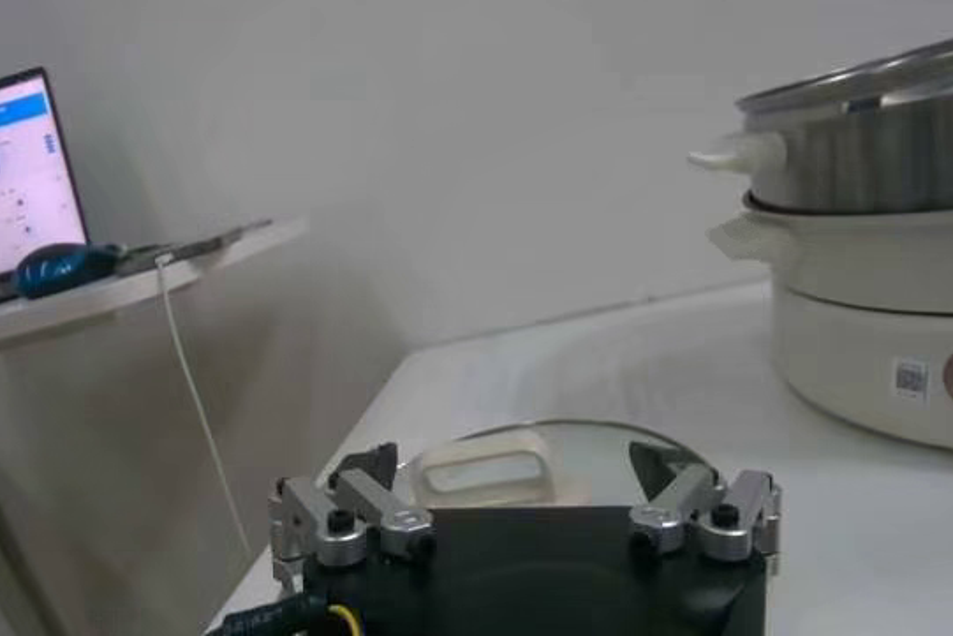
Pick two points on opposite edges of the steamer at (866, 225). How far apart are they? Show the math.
Actual span ~ 21.3 cm
Edges: (866, 64), (866, 428)
Span in the image = 428 - 64 = 364 px
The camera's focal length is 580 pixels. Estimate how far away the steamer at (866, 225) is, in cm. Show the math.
Distance from the camera = focal length * actual span / span in the image = 580 * 21.3 / 364 = 33.9 cm
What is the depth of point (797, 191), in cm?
35.2
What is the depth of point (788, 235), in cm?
36.3
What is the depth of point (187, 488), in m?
0.96
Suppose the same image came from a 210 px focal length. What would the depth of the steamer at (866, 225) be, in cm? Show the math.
Distance from the camera = focal length * actual span / span in the image = 210 * 21.3 / 364 = 12.3 cm
